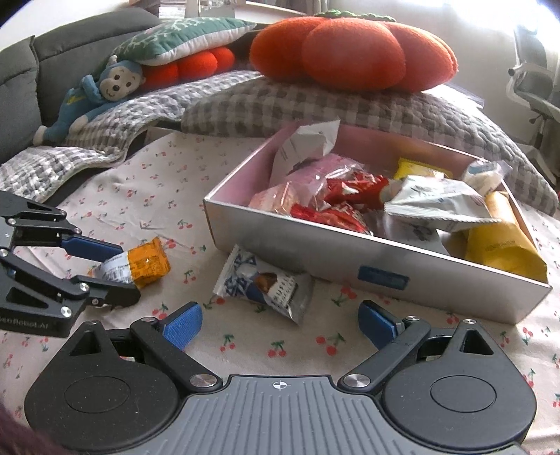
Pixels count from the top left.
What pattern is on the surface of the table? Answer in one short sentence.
It has a pattern of small pink flowers on a pale background.

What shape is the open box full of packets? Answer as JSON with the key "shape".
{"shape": "rectangular"}

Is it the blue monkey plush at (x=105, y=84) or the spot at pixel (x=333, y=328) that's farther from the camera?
Comparing the blue monkey plush at (x=105, y=84) with the spot at pixel (x=333, y=328), the object at greater depth is the blue monkey plush at (x=105, y=84).

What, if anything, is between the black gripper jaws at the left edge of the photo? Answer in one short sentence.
A small orange and white packet is between the jaws.

